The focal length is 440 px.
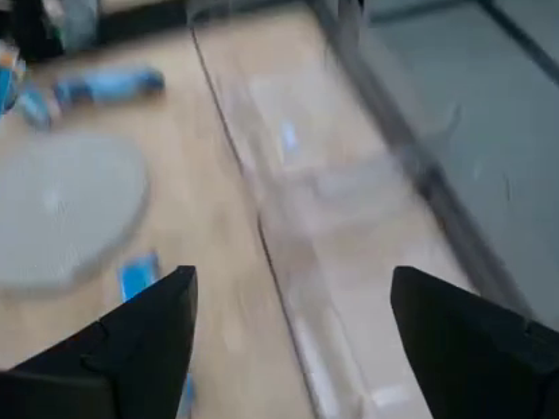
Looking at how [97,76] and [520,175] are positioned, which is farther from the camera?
[520,175]

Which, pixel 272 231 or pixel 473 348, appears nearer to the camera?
pixel 473 348

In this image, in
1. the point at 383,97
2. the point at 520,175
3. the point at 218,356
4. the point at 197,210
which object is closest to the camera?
the point at 218,356

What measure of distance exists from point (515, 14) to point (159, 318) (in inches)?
90.53

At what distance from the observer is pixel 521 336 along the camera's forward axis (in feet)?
0.230

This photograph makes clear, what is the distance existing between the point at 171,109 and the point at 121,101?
0.066 metres

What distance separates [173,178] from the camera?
437mm

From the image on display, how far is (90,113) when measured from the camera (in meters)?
0.497

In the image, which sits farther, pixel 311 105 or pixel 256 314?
pixel 311 105

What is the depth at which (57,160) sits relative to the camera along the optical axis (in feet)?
1.484

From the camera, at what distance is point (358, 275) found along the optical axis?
0.367 meters

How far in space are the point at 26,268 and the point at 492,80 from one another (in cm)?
178.2

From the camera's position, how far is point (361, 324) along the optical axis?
34.4cm

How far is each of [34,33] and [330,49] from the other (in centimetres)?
37.5

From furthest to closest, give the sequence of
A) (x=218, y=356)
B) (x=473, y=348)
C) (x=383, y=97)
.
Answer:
(x=383, y=97)
(x=218, y=356)
(x=473, y=348)

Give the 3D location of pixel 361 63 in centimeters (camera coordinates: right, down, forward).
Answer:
(9.2, -16.4, 49.5)

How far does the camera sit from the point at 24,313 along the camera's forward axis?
1.196 ft

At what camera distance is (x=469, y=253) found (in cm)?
36.7

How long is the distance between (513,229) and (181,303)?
1.203ft

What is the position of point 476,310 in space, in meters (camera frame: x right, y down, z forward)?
(0.035, 0.018, 0.080)

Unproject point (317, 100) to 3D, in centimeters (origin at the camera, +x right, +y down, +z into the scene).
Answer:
(4.1, -12.1, 48.5)

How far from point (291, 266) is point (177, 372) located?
0.963 feet

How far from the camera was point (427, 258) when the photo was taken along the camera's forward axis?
0.372 m
